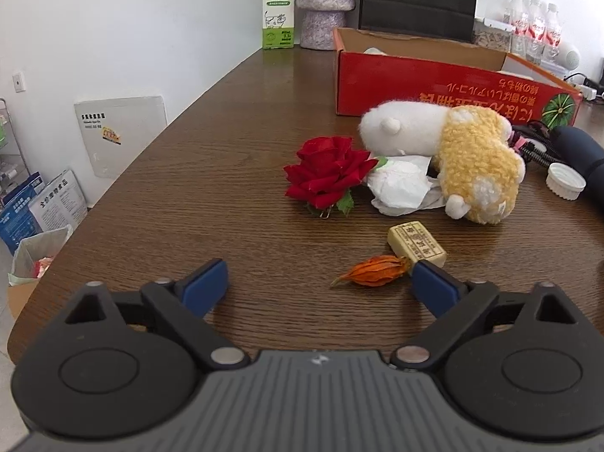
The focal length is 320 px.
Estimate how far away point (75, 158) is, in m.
1.04
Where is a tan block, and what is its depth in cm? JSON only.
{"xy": [417, 243], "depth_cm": 17.0}
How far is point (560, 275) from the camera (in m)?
0.16
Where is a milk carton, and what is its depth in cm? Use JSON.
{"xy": [278, 4], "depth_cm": 63.0}
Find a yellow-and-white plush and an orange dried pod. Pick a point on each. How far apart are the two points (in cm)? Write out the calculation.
Yellow-and-white plush: pixel (477, 165), depth ~ 18.0 cm
Orange dried pod: pixel (375, 271), depth ~ 15.7 cm
Offset across the image ~ 8.9 cm
Depth offset = 18.0 - 15.7 = 2.3 cm
Distance = sqrt(offset across the image**2 + depth offset**2) = sqrt(8.9**2 + 2.3**2) = 9.2 cm
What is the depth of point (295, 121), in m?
0.33
